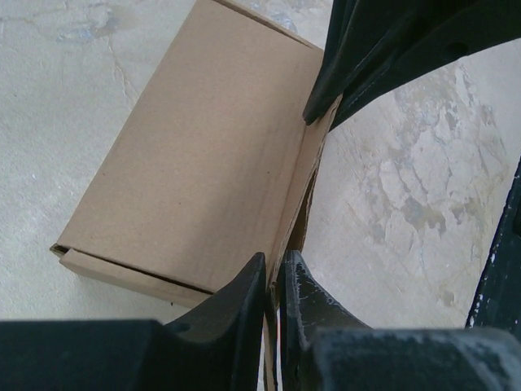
Looking at this frame, how far are the fingertips from the box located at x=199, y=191? (in cm) Just the number.
5.3
